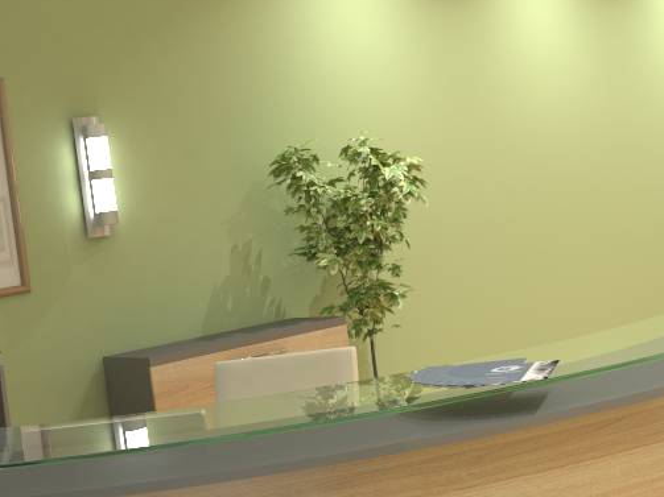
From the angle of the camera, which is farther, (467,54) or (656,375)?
(467,54)

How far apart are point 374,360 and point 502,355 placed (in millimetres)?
3697

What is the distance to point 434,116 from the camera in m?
7.03

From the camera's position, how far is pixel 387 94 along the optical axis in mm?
6808

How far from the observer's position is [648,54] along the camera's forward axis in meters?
8.33

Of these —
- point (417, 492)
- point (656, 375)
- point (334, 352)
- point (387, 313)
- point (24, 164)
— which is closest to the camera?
point (417, 492)

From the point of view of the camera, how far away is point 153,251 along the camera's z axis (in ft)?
19.1

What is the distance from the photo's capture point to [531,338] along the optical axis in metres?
7.39

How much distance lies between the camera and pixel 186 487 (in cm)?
201

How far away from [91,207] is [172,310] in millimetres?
670

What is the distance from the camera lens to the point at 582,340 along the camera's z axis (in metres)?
2.52

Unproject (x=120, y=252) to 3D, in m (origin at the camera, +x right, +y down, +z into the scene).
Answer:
(-1.03, 0.02, 5.71)

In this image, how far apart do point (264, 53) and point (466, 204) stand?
5.42 feet

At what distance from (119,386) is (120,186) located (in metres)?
0.97

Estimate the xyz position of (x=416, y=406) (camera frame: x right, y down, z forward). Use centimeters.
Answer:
(15, 27, 204)

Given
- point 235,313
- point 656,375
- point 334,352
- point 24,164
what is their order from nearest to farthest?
1. point 656,375
2. point 334,352
3. point 24,164
4. point 235,313

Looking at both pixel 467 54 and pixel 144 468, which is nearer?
pixel 144 468

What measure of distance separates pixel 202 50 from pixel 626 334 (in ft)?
13.0

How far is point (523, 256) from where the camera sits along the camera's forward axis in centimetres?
740

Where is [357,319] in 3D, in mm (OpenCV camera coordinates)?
(130, 367, 6125)

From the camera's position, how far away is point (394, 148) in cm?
681

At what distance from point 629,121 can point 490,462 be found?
6.38 meters

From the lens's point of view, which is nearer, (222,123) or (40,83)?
(40,83)
